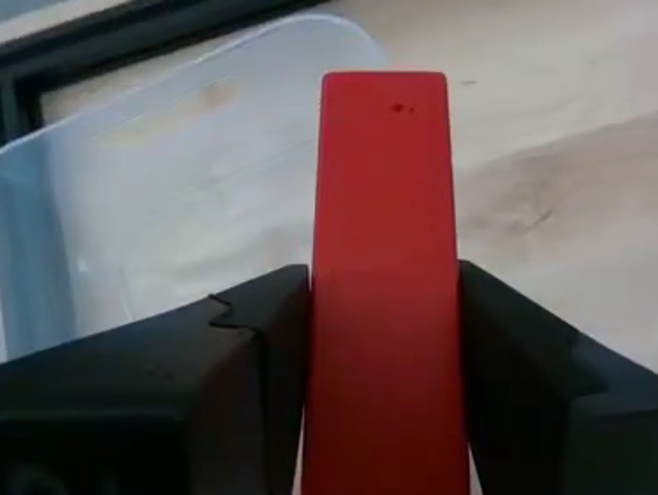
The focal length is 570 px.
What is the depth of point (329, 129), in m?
0.109
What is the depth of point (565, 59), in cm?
24.7
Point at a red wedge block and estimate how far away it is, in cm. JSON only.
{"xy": [382, 434], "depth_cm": 8.5}
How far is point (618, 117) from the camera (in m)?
0.238
